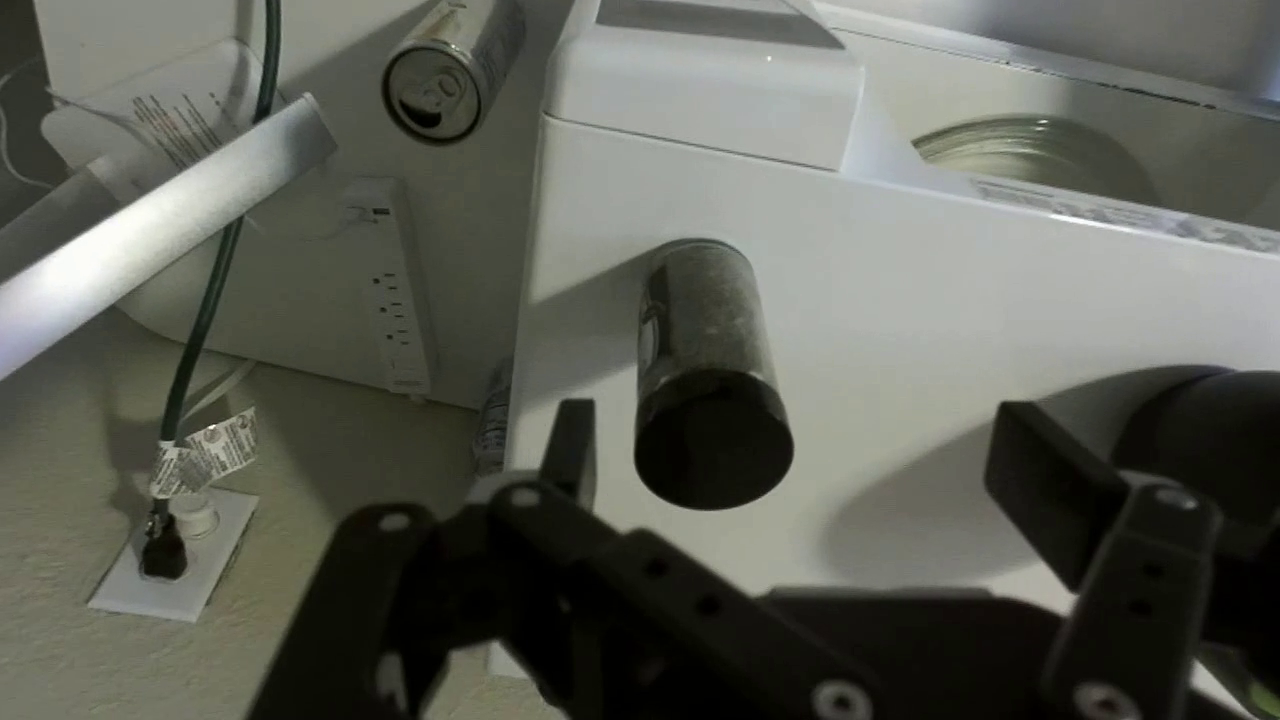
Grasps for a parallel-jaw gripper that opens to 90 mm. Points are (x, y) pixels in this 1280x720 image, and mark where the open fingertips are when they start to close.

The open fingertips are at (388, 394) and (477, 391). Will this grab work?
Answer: No

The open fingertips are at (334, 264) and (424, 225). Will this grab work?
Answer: No

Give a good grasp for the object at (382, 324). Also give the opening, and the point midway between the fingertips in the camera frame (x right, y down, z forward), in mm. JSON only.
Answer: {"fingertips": [[337, 277], [440, 293]], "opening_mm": 86, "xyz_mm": [-218, -65, 624]}

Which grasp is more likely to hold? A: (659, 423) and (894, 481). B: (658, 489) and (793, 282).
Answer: B

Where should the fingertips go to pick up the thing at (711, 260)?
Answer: [[598, 402], [813, 378]]

